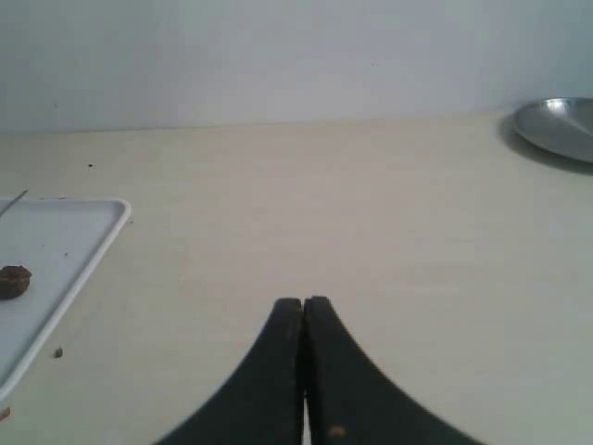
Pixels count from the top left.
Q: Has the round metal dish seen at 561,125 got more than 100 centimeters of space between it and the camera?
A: no
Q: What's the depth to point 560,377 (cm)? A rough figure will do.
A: 30 centimeters, roughly.
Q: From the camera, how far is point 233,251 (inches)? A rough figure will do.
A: The camera is 17 inches from point 233,251.
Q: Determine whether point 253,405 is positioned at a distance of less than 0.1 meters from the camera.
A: yes
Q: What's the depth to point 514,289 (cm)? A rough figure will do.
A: Approximately 37 centimeters.
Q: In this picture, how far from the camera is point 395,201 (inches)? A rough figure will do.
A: 19 inches from the camera.
